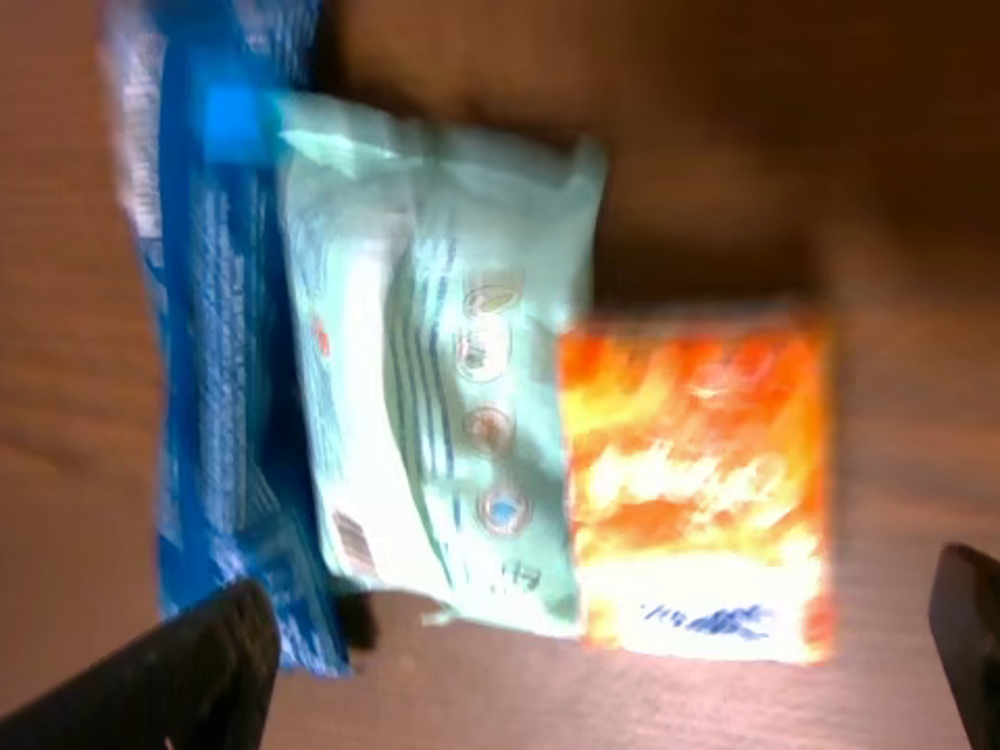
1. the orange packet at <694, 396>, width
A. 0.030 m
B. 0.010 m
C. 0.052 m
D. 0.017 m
C
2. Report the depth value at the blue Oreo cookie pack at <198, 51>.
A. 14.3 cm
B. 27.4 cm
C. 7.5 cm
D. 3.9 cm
A
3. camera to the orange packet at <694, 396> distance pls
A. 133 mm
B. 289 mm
A
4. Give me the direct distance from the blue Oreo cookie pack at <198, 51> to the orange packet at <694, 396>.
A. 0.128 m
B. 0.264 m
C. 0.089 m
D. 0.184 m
A
